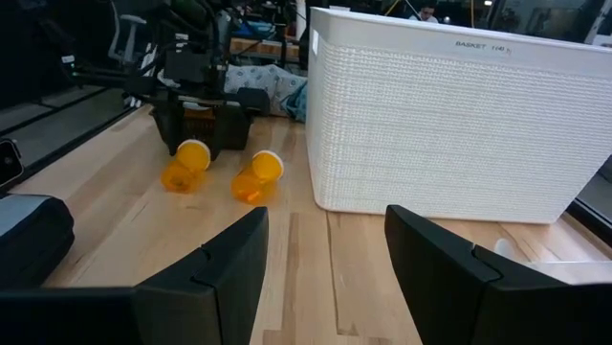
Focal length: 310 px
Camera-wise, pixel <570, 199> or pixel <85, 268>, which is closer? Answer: pixel <85, 268>
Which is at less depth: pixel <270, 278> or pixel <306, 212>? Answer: pixel <270, 278>
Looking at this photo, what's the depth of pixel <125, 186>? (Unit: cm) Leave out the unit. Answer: 38.4
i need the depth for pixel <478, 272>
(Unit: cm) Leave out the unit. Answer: 6.2
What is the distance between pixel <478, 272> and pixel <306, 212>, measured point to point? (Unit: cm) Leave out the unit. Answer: 32.7
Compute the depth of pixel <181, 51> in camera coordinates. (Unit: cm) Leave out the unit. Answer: 35.7
